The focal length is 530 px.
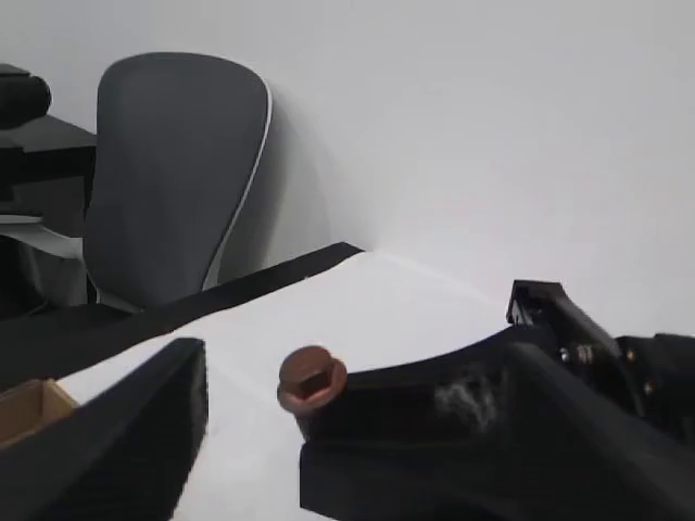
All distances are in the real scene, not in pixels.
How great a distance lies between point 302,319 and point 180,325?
0.144m

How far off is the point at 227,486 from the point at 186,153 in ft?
2.218

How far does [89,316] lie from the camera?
1169 millimetres

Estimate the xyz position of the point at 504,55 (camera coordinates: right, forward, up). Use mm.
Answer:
(204, 707, 238)

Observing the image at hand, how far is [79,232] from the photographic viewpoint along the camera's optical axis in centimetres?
124.0

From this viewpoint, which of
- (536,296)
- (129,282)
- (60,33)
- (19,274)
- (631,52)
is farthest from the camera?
(19,274)

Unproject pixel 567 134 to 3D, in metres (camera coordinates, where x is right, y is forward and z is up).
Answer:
(0.276, 0.682, 0.131)

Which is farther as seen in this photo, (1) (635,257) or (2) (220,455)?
(1) (635,257)

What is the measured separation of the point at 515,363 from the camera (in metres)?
0.111

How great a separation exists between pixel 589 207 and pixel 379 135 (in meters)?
0.327

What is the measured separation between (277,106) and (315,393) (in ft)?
2.852

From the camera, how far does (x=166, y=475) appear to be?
98 mm

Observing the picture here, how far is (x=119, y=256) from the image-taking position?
1.100 m

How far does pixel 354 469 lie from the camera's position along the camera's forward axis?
13.9 cm

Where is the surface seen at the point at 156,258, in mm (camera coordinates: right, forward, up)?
(-365, 1025, -41)

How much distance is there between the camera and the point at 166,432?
0.097 meters

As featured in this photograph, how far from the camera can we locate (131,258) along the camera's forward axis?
107.8 cm

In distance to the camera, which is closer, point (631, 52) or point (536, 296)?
point (536, 296)

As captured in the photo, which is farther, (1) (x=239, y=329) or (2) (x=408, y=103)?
(2) (x=408, y=103)

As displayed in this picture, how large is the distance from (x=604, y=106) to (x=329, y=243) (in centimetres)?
49.4

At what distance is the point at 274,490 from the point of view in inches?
16.84

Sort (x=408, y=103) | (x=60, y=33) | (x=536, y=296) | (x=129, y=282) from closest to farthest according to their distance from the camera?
(x=536, y=296) < (x=408, y=103) < (x=129, y=282) < (x=60, y=33)

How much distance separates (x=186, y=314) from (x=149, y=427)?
587 mm
